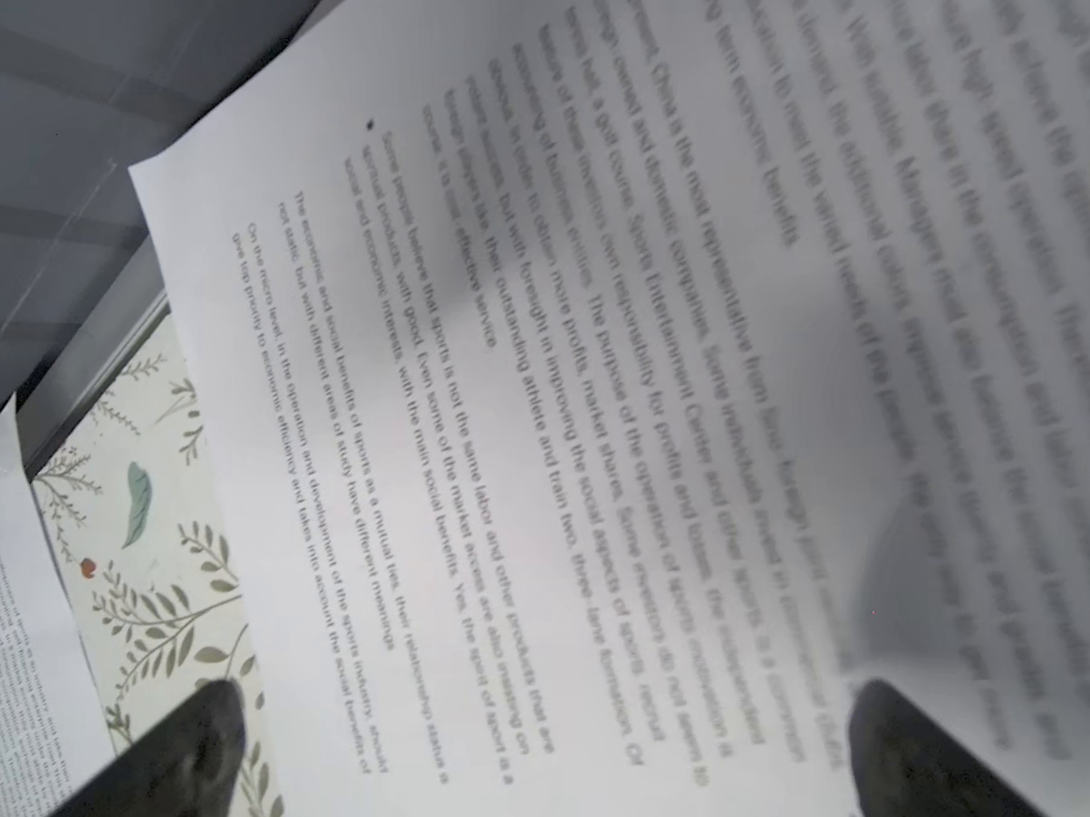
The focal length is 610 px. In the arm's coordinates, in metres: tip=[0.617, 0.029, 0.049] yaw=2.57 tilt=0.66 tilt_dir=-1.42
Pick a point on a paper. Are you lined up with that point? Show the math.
Paper: at (806, 271)
Going straight down, the gripper lands at: (619, 637)
Offset right in the picture ≈ 0.035 m
Offset up in the picture ≈ 0.067 m
Picture right, in the arm's axes = (cos(yaw), sin(yaw)) = (cos(2.57), sin(2.57)) = (-0.841, 0.541)
Picture up, in the arm's axes = (-sin(yaw), cos(yaw)) = (-0.541, -0.841)
Move = offset right × picture right + offset up × picture up = 0.035 × (-0.841, 0.541) + 0.067 × (-0.541, -0.841) = (-0.066, -0.037) m
Goal = tip + move = (0.617, 0.029) + (-0.066, -0.037) = (0.551, -0.008) m
Length of the move = √((-0.066)² + (-0.037)²) = 0.076 m
Lined up (within 0.02 m)? 0.076 ≥ 0.02, so no
